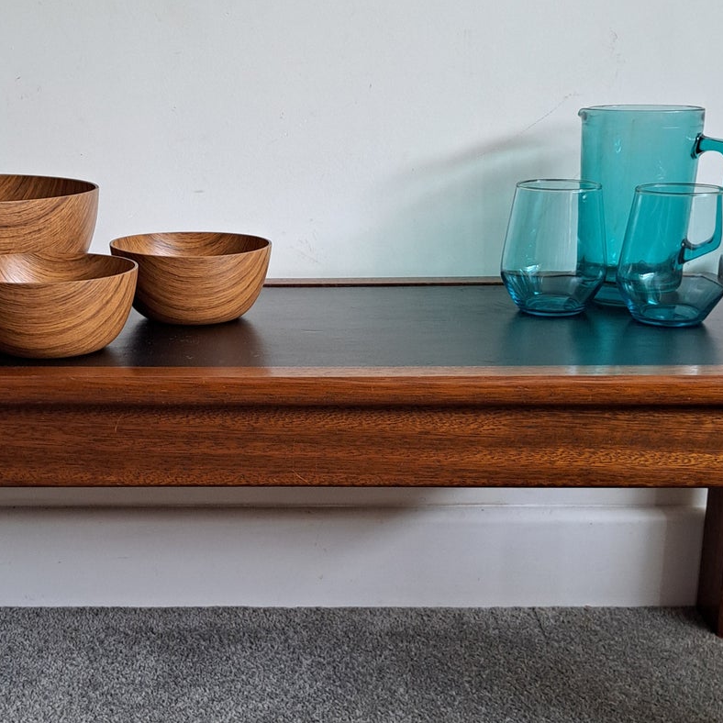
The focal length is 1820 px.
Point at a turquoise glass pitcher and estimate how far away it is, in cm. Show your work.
Position in the image: (641, 164)
Opposite edges: (594, 299), (681, 105)
Size in pixels = √((681 - 594)² + (299 - 105)²) = 213 px
True size ≈ 18.4 cm
Distance = focal length · true size / size in pixels = 1820 · 18.4 / 213 = 157.2 cm
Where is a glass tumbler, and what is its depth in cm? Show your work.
Position in the image: (676, 252)
Opposite edges: (661, 324), (688, 183)
Size in pixels = √((688 - 661)² + (324 - 183)²) = 144 px
True size ≈ 11.5 cm
Distance = focal length · true size / size in pixels = 1820 · 11.5 / 144 = 145.3 cm
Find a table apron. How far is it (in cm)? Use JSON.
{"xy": [299, 442], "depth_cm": 137.2}
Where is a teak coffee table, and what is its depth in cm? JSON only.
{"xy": [302, 433], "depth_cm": 137.0}
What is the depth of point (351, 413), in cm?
136.3
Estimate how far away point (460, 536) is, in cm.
177.5
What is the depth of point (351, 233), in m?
1.713
